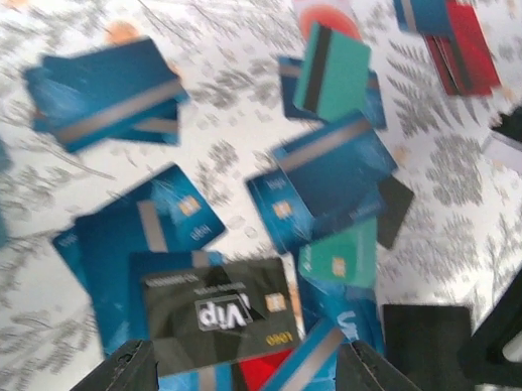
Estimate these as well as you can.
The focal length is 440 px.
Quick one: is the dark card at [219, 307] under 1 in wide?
No.
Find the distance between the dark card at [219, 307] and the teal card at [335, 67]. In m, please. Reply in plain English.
As the crow flies, the dark card at [219, 307] to the teal card at [335, 67] is 0.206 m.
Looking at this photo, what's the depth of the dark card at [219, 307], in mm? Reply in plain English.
The distance from the camera to the dark card at [219, 307] is 246 mm.
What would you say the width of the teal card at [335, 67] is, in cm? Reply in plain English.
A gripper closing on the teal card at [335, 67] needs an opening of about 5.4 cm.
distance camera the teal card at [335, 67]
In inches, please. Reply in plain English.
The estimated depth of the teal card at [335, 67] from the camera is 13.2 in.
